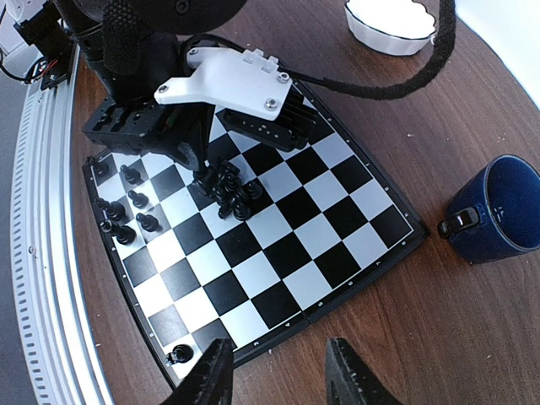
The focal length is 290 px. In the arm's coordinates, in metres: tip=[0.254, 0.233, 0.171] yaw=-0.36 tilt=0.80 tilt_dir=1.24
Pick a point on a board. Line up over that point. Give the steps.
Board: pixel (207, 278)
Going straight down, the gripper lands at: (285, 329)
Error right in the image ~ -0.069 m
Error up in the image ~ 0.046 m
Image right, in the arm's axes = (cos(yaw), sin(yaw)) = (cos(-0.36), sin(-0.36)) = (0.936, -0.352)
Image up, in the arm's axes = (-sin(yaw), cos(yaw)) = (0.352, 0.936)
Move = error right * image right + error up * image up = -0.069 * (0.936, -0.352) + 0.046 * (0.352, 0.936) = (-0.048, 0.067) m
Target = tip + move = (0.254, 0.233) + (-0.048, 0.067) = (0.206, 0.300) m
Length of the move = sqrt((-0.048)**2 + 0.067**2) = 0.082 m
Lined up to begin with (within 0.02 m)? 0.082 >= 0.02, so no
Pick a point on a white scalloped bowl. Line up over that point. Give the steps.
White scalloped bowl: pixel (394, 45)
Going straight down, the gripper lands at: (285, 329)
Error right in the image ~ 0.157 m
Error up in the image ~ 0.329 m
Image right, in the arm's axes = (cos(yaw), sin(yaw)) = (cos(-0.36), sin(-0.36)) = (0.936, -0.352)
Image up, in the arm's axes = (-sin(yaw), cos(yaw)) = (0.352, 0.936)
Move = error right * image right + error up * image up = 0.157 * (0.936, -0.352) + 0.329 * (0.352, 0.936) = (0.263, 0.253) m
Target = tip + move = (0.254, 0.233) + (0.263, 0.253) = (0.517, 0.486) m
Length of the move = sqrt(0.263**2 + 0.253**2) = 0.365 m
Lined up to begin with (within 0.02 m)? 0.365 >= 0.02, so no
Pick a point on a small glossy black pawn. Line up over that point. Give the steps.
Small glossy black pawn: pixel (148, 223)
Going straight down, the gripper lands at: (285, 329)
Error right in the image ~ -0.129 m
Error up in the image ~ 0.095 m
Image right, in the arm's axes = (cos(yaw), sin(yaw)) = (cos(-0.36), sin(-0.36)) = (0.936, -0.352)
Image up, in the arm's axes = (-sin(yaw), cos(yaw)) = (0.352, 0.936)
Move = error right * image right + error up * image up = -0.129 * (0.936, -0.352) + 0.095 * (0.352, 0.936) = (-0.087, 0.134) m
Target = tip + move = (0.254, 0.233) + (-0.087, 0.134) = (0.167, 0.367) m
Length of the move = sqrt((-0.087)**2 + 0.134**2) = 0.160 m
Lined up to begin with (within 0.02 m)? 0.160 >= 0.02, so no
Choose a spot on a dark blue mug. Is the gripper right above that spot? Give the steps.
Dark blue mug: pixel (492, 223)
Going straight down, the gripper lands at: (285, 329)
Error right in the image ~ 0.166 m
Error up in the image ~ 0.066 m
Image right, in the arm's axes = (cos(yaw), sin(yaw)) = (cos(-0.36), sin(-0.36)) = (0.936, -0.352)
Image up, in the arm's axes = (-sin(yaw), cos(yaw)) = (0.352, 0.936)
Move = error right * image right + error up * image up = 0.166 * (0.936, -0.352) + 0.066 * (0.352, 0.936) = (0.179, 0.003) m
Target = tip + move = (0.254, 0.233) + (0.179, 0.003) = (0.433, 0.236) m
Length of the move = sqrt(0.179**2 + 0.003**2) = 0.179 m
Lined up (within 0.02 m)? 0.179 >= 0.02, so no
